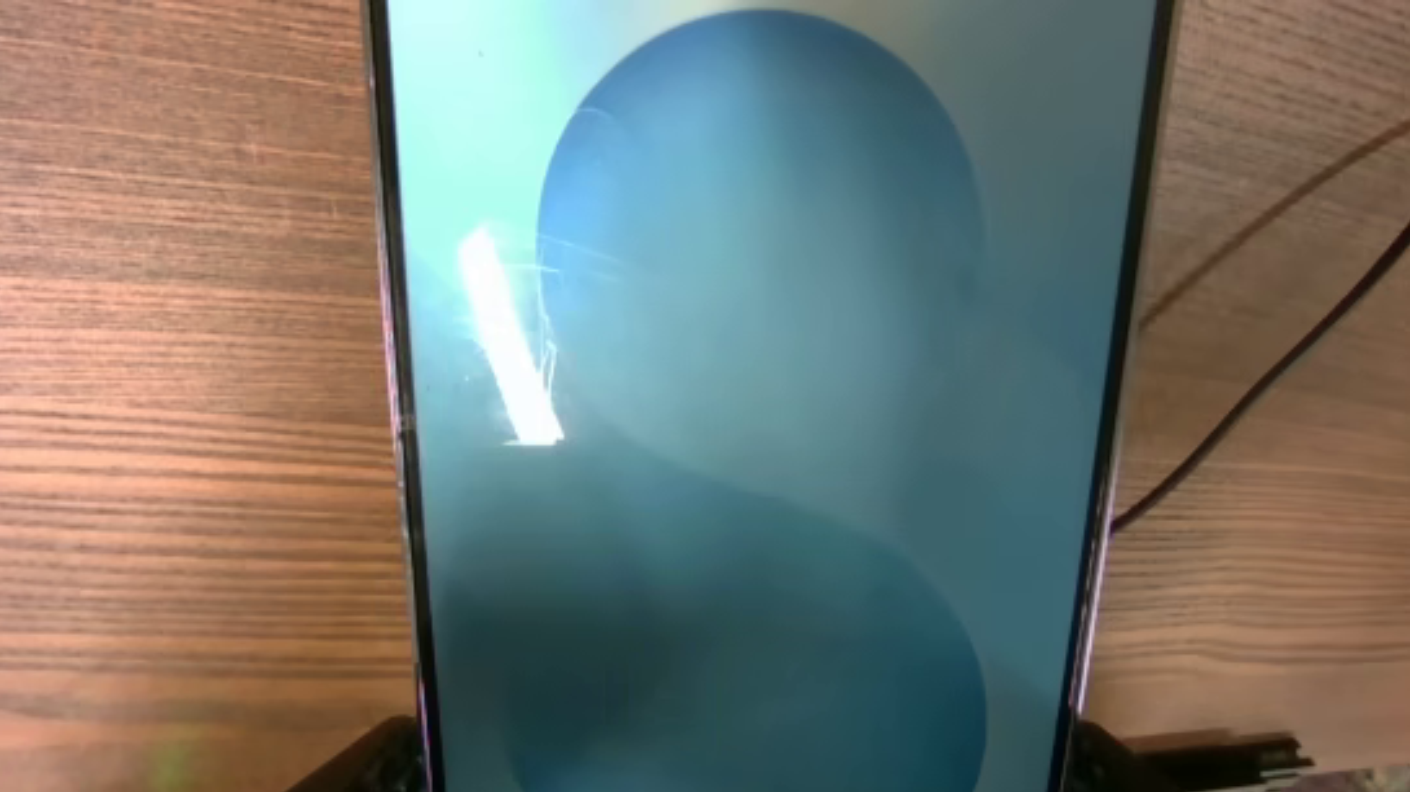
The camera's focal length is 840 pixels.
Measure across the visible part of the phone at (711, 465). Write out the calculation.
True span ≈ 7.0 cm
Endpoints: (399, 465), (1111, 465)
Apparent span = 1111 - 399 = 712 px
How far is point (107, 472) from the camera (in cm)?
21.5
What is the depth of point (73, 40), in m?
0.153
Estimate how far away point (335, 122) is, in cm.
17.1
